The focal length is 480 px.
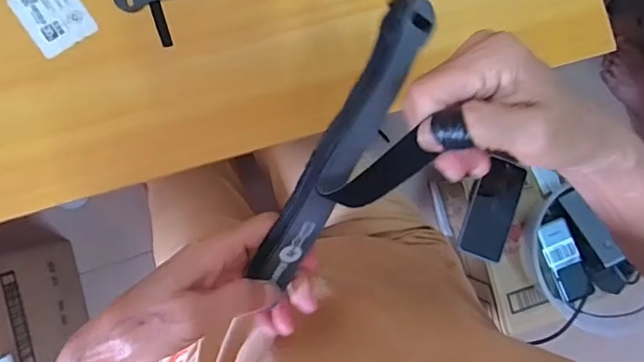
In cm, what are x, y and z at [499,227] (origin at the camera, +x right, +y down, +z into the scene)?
(28.9, 7.5, 77.2)

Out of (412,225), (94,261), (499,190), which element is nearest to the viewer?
(412,225)

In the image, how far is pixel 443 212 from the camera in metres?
0.923

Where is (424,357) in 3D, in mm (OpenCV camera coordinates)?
(56, 96, 264)

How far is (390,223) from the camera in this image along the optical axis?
0.519m

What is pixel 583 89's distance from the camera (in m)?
1.008

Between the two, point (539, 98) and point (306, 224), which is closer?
point (539, 98)

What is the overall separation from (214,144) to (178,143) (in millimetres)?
30

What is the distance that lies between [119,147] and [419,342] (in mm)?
298

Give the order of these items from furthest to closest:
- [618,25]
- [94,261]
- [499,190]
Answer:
[618,25] → [94,261] → [499,190]

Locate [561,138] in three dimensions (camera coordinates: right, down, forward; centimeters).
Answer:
(10.7, -1.9, 21.1)

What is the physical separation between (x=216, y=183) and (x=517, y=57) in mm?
377

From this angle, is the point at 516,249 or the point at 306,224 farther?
the point at 516,249

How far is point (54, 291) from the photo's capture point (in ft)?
2.612

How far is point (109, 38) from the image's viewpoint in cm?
41.2

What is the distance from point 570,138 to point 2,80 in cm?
42.1

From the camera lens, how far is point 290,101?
428 mm

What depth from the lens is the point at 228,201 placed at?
538mm

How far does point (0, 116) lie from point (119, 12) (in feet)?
0.422

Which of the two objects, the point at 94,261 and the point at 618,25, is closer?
the point at 94,261

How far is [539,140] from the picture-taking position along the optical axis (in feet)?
0.684

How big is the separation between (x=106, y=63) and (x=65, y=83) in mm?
37

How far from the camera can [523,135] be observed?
0.210 meters
